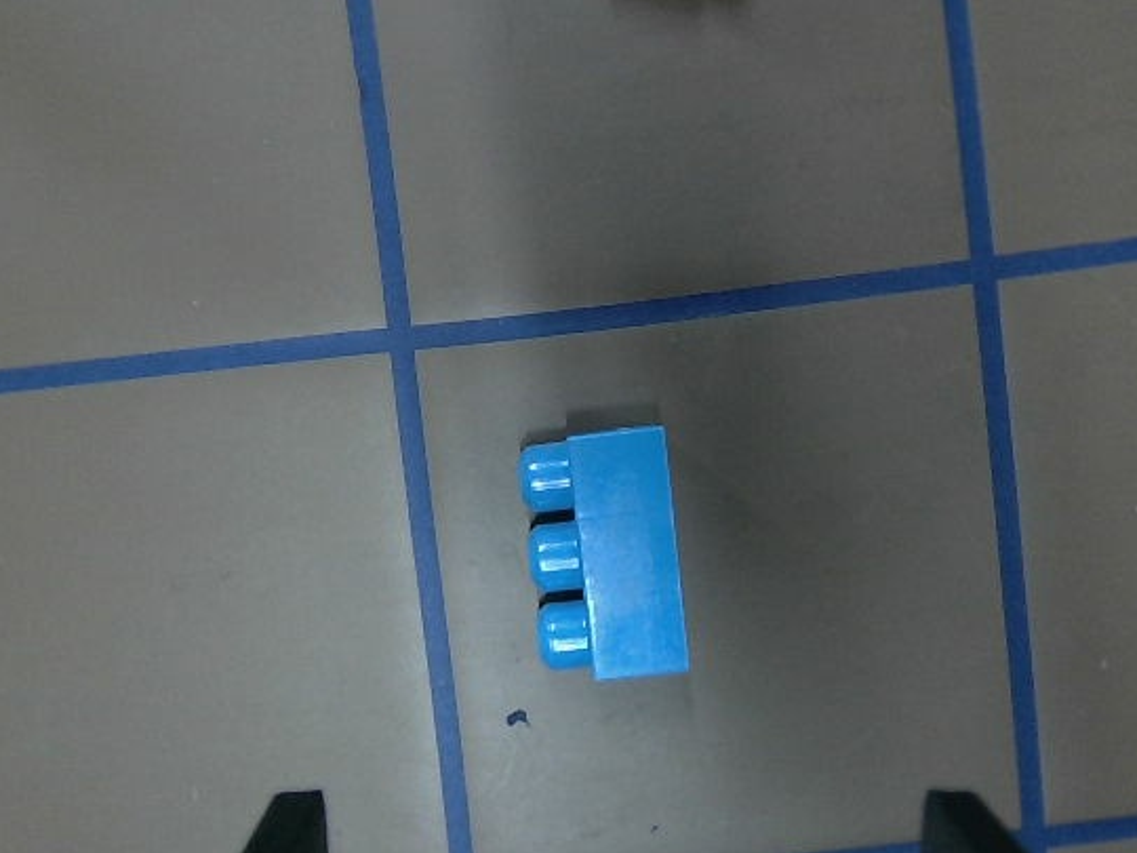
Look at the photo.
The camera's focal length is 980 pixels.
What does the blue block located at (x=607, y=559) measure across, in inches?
Approximately 2.2in.
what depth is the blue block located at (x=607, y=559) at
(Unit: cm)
Approximately 37.4cm.
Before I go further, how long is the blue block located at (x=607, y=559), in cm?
Approximately 9.4cm.
